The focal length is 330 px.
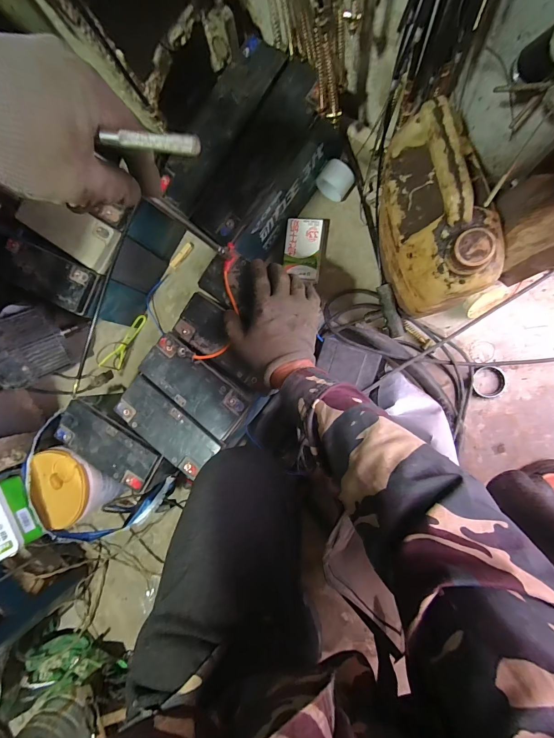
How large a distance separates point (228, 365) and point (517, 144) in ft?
1.535

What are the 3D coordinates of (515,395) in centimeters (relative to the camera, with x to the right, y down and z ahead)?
(41.8, 4.8, 57.3)

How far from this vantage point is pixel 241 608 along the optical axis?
1.222ft

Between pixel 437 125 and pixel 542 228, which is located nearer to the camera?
pixel 437 125

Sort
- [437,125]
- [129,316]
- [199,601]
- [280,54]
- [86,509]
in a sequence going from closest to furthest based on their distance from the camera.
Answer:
[437,125] → [199,601] → [280,54] → [86,509] → [129,316]

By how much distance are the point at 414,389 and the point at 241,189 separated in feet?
1.364

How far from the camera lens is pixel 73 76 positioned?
0.184 meters

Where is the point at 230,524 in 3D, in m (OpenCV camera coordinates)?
(-0.057, 0.193, 0.407)

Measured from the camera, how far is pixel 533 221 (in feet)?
1.234

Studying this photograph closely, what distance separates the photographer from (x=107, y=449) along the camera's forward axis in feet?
1.727

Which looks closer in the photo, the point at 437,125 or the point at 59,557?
the point at 437,125

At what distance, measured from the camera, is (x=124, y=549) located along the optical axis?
695 millimetres

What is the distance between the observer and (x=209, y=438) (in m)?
0.503

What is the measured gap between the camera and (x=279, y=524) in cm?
44.2

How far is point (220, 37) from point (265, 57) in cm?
7.6

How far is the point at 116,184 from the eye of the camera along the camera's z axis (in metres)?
0.240

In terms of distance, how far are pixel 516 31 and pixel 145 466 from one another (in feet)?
2.240

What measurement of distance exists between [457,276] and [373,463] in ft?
0.757

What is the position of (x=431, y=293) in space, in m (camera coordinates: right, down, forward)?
(0.187, -0.091, 0.399)

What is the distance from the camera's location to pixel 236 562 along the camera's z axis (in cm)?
39.2

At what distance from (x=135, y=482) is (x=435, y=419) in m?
0.474

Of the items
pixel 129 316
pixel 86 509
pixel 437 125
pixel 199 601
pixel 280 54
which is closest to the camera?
pixel 437 125

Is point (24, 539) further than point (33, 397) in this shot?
No
